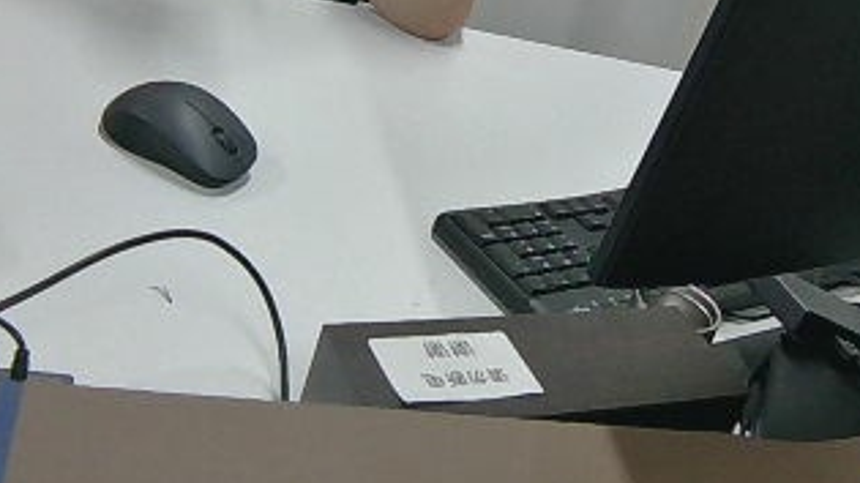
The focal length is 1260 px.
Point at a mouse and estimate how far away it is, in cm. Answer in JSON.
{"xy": [173, 124], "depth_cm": 83.0}
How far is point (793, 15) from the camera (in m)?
0.571
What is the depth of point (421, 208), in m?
0.894
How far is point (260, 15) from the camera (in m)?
1.093
